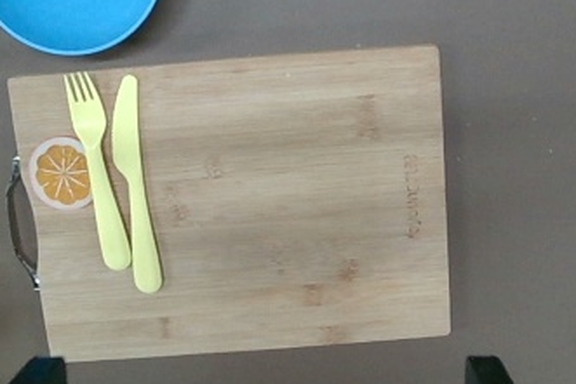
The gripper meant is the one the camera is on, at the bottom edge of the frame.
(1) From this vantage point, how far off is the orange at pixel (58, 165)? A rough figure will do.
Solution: ~52cm
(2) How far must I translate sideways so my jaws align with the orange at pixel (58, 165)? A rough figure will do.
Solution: 18cm left
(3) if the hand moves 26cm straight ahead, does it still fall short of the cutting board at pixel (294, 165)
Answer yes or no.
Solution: yes
